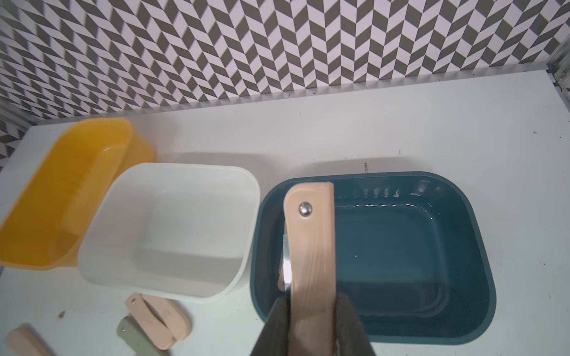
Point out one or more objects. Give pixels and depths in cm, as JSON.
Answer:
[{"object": "peach-pink fruit knife", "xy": [311, 253], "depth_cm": 8.3}, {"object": "dark blue storage box", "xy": [470, 335], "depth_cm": 18.1}]

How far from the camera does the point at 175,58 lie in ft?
1.362

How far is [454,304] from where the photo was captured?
0.220 metres

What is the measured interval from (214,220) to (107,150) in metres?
0.296

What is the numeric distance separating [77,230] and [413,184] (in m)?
0.535

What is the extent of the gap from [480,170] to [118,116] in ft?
2.440

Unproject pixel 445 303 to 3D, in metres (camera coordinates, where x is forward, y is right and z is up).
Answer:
(0.230, 0.183, -0.134)

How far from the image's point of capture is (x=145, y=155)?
0.393m

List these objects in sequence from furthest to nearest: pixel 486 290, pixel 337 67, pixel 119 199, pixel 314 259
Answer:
1. pixel 337 67
2. pixel 119 199
3. pixel 486 290
4. pixel 314 259

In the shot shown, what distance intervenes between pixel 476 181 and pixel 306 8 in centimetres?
35.1

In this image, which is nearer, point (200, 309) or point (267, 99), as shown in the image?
point (200, 309)

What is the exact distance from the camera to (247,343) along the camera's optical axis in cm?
25.7

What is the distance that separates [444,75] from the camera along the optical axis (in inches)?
15.73

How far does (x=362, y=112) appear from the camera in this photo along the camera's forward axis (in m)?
0.382

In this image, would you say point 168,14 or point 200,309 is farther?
point 168,14

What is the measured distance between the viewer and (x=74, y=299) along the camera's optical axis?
1.043ft

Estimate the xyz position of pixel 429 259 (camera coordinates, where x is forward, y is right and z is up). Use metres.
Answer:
(0.256, 0.181, -0.096)

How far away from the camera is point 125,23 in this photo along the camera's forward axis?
36.8cm
